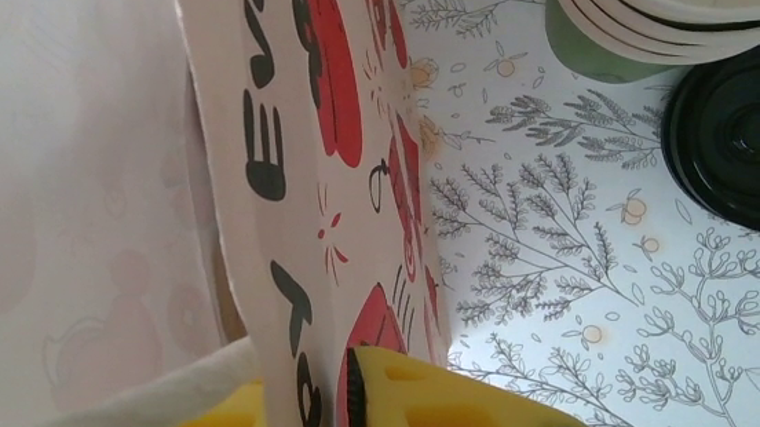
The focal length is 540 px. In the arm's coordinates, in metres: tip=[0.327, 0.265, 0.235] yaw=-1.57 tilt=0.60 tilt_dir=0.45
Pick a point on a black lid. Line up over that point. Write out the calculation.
Black lid: pixel (722, 146)
Spot straight below the gripper: (432, 267)
Gap right in the picture ~ 0.136 m
Gap up in the picture ~ 0.056 m
Picture right, in the arm's axes = (cos(yaw), sin(yaw)) = (cos(-1.57), sin(-1.57)) = (0.001, -1.000)
Picture up, in the arm's axes = (-sin(yaw), cos(yaw)) = (1.000, 0.001)
Move = gap right * picture right + gap up * picture up = 0.136 * (0.001, -1.000) + 0.056 * (1.000, 0.001) = (0.056, -0.136) m
Goal = tip + move = (0.327, 0.265) + (0.056, -0.136) = (0.383, 0.129) m
Distance to move = sqrt(0.056**2 + (-0.136)**2) = 0.147 m
Lined up to begin with (within 0.02 m)? 0.147 >= 0.02, so no
